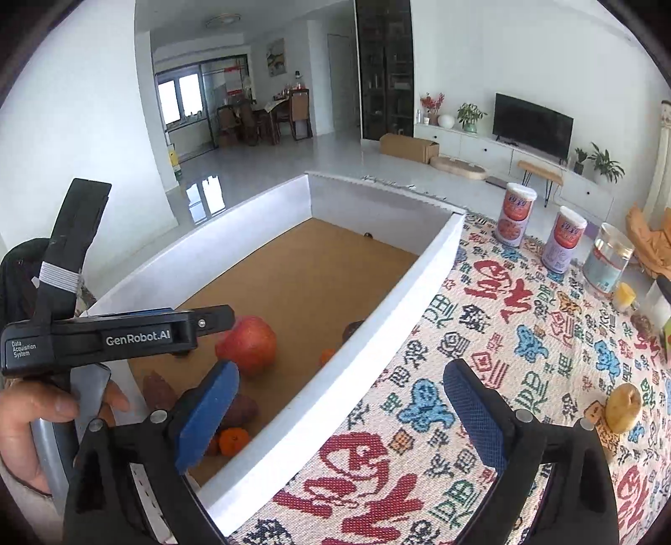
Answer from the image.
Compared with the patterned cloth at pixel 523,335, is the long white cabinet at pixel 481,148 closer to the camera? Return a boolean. false
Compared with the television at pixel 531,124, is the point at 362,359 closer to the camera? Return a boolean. true
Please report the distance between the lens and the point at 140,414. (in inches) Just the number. 8.2
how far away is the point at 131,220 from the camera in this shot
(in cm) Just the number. 136.9
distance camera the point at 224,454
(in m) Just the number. 0.184
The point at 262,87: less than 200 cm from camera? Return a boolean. false
